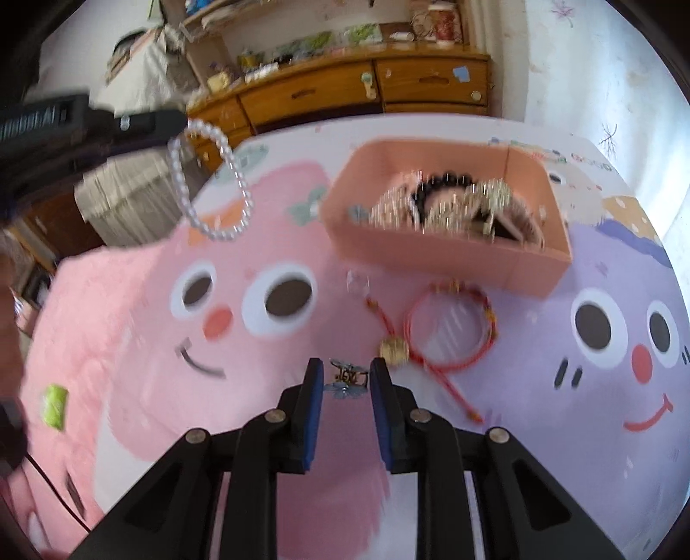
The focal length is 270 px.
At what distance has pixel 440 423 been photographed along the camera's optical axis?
0.235ft

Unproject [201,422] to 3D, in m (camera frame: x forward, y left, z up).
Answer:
(0.169, 0.115, -0.099)

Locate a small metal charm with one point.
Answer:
[347,379]

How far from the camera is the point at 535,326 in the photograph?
0.148 m

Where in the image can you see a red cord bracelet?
(449,332)

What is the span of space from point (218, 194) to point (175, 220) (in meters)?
1.214

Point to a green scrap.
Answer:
(54, 407)

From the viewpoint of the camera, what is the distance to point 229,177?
1.177 feet

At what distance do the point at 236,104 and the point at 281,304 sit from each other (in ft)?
3.098

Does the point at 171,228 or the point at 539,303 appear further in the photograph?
the point at 171,228

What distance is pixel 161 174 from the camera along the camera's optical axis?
0.915m

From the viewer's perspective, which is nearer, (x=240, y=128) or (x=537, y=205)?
(x=537, y=205)

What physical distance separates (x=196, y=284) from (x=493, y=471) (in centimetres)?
28.6

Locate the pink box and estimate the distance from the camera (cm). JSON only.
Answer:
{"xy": [449, 254], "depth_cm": 16.0}

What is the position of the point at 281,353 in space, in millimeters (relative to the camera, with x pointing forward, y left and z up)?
(185, 47, -41)

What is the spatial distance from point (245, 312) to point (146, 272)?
1.655 ft

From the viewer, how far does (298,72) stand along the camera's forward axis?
0.596m

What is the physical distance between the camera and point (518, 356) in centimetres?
14.2

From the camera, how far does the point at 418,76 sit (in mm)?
548

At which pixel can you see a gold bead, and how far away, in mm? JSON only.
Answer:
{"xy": [393, 351], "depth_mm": 162}

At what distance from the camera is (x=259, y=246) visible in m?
0.250

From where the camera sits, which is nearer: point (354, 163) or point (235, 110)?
point (354, 163)
